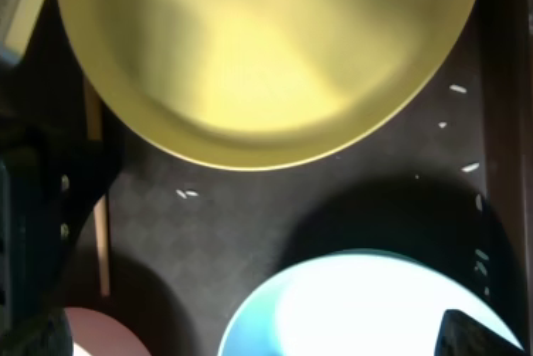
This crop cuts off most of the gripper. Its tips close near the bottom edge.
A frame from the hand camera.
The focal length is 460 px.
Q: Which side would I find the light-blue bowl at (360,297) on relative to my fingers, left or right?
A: right
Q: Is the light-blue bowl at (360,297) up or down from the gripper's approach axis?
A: down
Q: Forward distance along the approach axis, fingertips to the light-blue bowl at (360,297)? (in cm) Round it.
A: 10
